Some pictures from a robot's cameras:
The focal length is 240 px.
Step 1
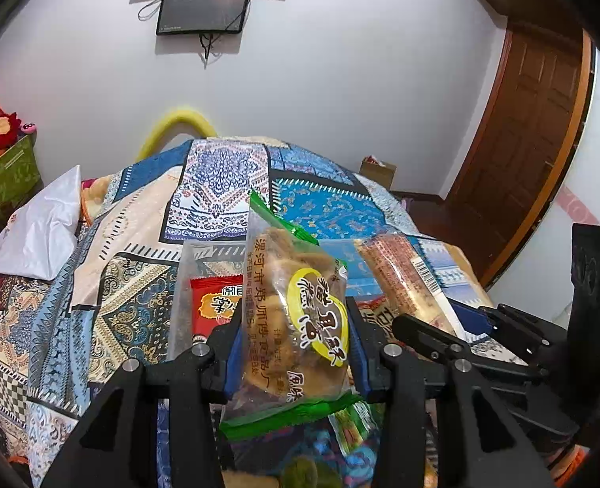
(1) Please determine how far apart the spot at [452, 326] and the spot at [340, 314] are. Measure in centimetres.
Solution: Around 9.5 cm, point to point.
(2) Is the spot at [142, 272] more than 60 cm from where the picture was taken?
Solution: No.
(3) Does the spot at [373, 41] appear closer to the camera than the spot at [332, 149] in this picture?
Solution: Yes.
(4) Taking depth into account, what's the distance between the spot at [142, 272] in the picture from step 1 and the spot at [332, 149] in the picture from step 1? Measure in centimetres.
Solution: 135.1 cm or so.
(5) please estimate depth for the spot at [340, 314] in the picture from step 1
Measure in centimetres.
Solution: Somewhere near 9.9 cm.
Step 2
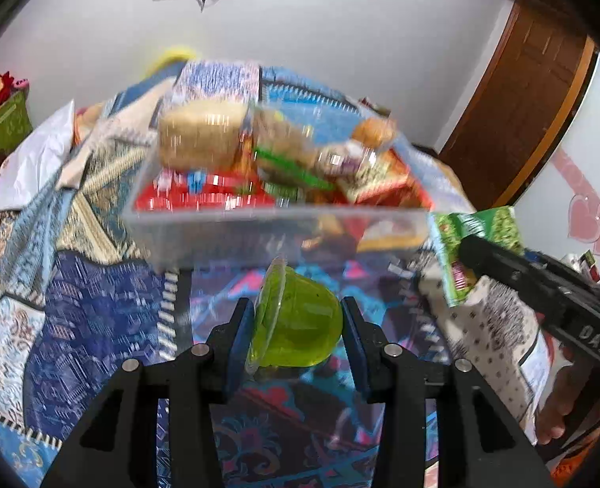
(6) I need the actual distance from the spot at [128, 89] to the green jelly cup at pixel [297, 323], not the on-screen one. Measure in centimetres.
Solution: Just about 67.9 cm.
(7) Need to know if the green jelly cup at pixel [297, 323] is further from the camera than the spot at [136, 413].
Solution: Yes.
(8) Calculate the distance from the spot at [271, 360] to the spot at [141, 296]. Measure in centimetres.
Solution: That's roughly 13.4 cm.
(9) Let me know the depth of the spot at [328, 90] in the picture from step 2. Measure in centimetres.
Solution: 49.2 cm or so.
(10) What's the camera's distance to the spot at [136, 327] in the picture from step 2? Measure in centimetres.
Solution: Close to 14.4 cm.
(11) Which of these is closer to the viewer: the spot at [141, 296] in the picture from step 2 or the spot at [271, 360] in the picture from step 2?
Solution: It looks like the spot at [271, 360] in the picture from step 2 is nearer.
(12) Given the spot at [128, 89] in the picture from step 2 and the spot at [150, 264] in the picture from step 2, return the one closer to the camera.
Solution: Closer: the spot at [150, 264] in the picture from step 2
